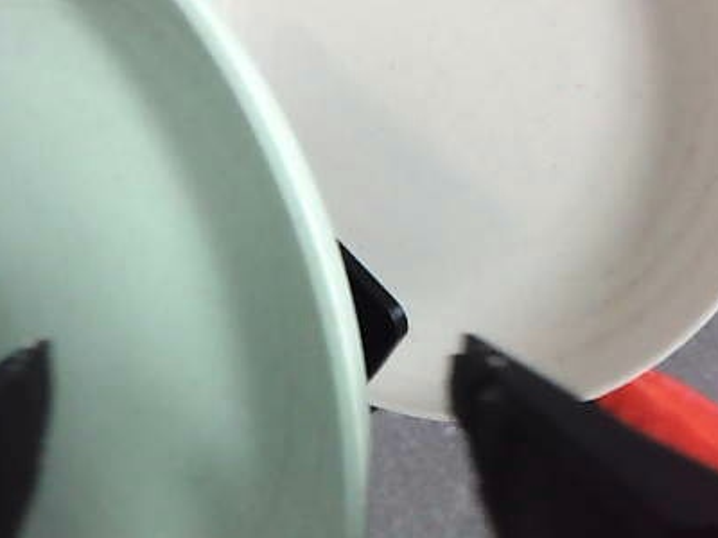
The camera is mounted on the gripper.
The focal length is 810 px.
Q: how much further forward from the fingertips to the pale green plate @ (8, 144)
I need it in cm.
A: 6.3 cm
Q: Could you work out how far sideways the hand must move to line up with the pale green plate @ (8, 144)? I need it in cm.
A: left: 5.6 cm
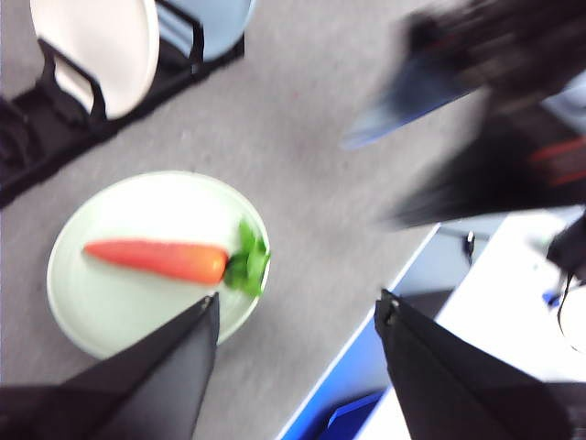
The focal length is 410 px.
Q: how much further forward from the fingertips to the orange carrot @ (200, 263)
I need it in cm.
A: 22.9 cm
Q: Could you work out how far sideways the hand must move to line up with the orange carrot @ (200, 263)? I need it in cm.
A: left: 9.2 cm
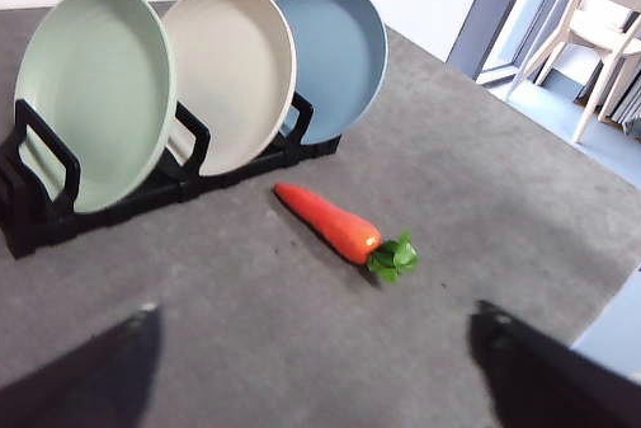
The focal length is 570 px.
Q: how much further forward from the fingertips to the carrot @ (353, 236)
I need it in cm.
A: 40.3 cm
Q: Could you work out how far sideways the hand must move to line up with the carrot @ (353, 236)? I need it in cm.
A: right: 3.4 cm
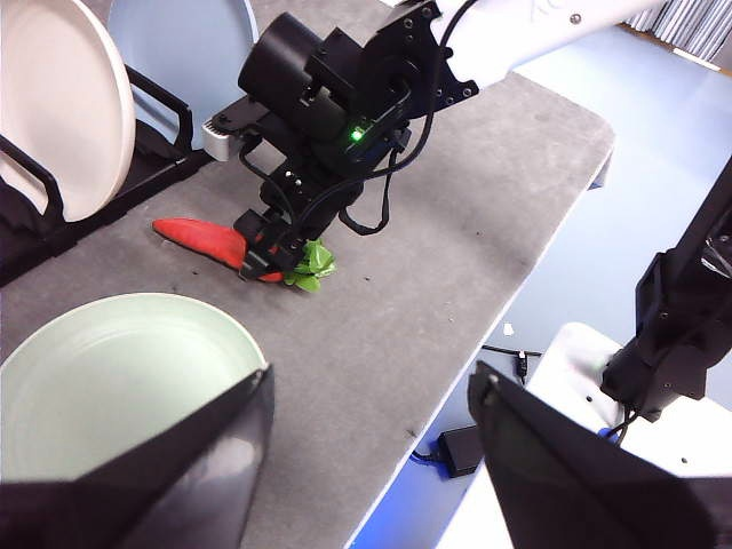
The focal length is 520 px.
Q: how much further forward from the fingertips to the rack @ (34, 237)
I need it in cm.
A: 32.8 cm
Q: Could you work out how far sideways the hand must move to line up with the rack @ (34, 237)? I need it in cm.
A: left: 30.0 cm
